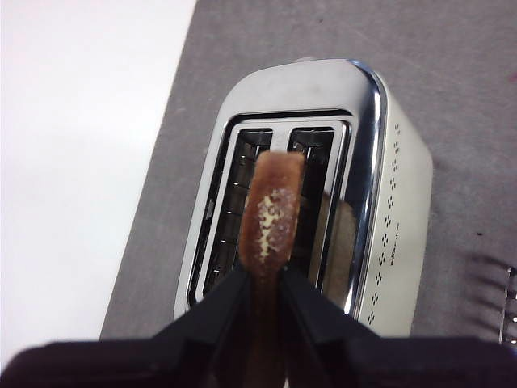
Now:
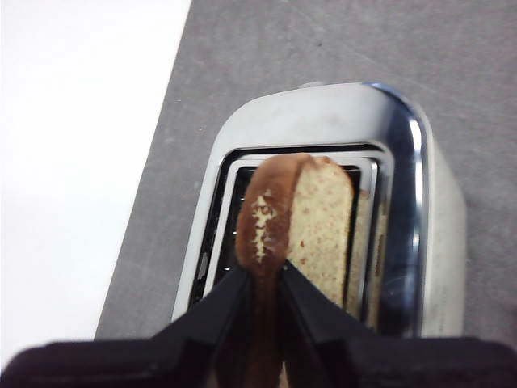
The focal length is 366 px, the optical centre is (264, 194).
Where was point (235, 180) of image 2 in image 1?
[236, 141]
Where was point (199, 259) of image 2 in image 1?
[207, 203]
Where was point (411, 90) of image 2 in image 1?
[398, 65]
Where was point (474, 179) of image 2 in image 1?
[446, 146]
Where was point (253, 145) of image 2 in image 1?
[251, 111]
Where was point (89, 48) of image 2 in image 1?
[108, 21]
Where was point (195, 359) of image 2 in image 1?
on the gripper
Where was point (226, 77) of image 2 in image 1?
[234, 50]
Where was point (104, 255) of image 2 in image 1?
[123, 212]
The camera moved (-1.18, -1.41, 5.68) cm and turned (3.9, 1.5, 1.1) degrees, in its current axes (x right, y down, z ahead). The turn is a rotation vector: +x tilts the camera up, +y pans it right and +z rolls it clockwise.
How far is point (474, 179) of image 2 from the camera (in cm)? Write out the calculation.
Match in image 1: (446, 146)
Lens distortion: small
Without the rotation = (446, 146) rotated by (-3.9, -1.5, -1.1) degrees = (432, 168)
Shift in x = 432 - 474 = -42 px
Pixels from centre = 432 - 264 = 168 px
Depth = (focal length × move right - pixels from centre × move ahead) / shift = (366 × (-1.18) - 168 × 5.68) / (-42) = (-431.88 - 954.24) / (-42) = -1386.12 / (-42) = 33.0 cm
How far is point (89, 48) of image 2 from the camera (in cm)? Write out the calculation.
Match in image 1: (108, 21)
Lens distortion: small
Without the rotation = (108, 21) rotated by (-3.9, -1.5, -1.1) degrees = (98, 52)
Shift in x = 98 - 89 = 9 px, too small to triangulate
Depth by eye ≈ 53.8 cm
